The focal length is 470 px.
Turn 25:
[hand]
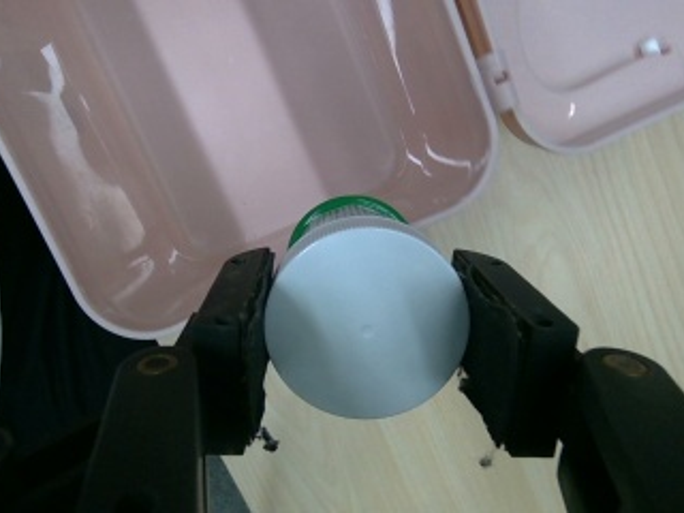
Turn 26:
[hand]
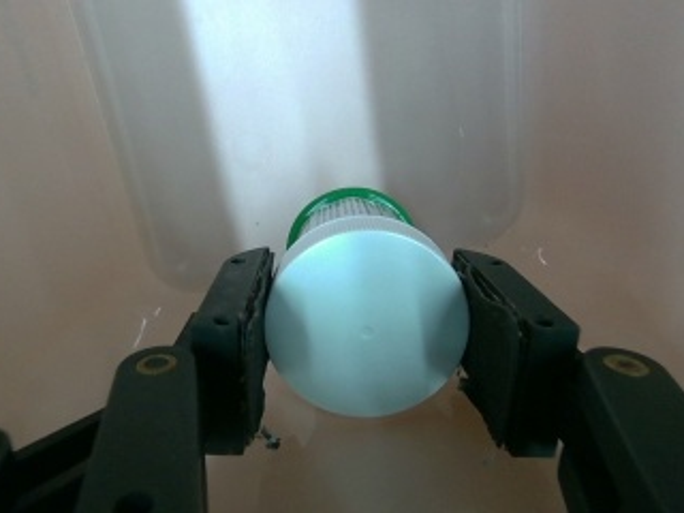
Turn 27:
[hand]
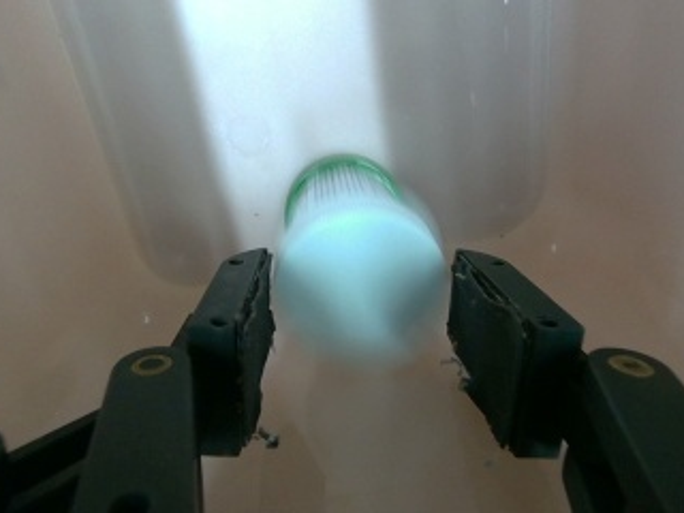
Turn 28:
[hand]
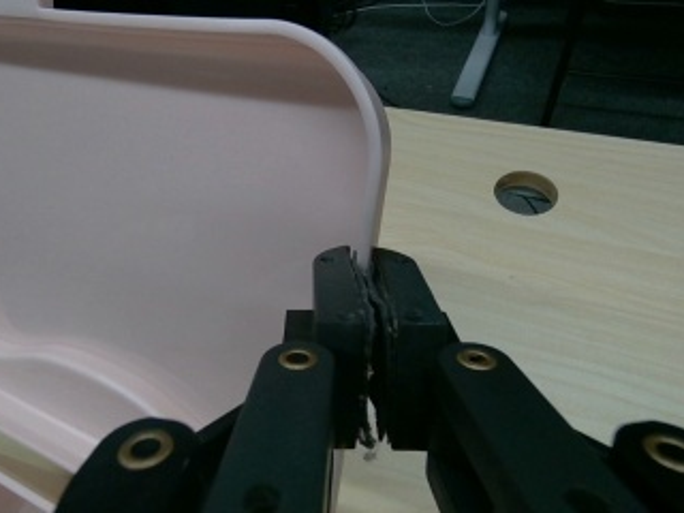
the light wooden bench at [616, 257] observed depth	0.342 m
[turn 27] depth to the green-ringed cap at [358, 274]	0.113 m
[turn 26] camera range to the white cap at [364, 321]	0.083 m
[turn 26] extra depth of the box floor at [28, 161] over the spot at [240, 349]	0.093 m
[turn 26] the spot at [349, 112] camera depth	0.165 m
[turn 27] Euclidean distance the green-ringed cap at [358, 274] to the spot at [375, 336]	0.019 m
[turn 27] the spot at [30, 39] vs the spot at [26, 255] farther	The spot at [26, 255]
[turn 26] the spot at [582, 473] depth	0.063 m
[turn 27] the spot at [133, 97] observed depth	0.143 m
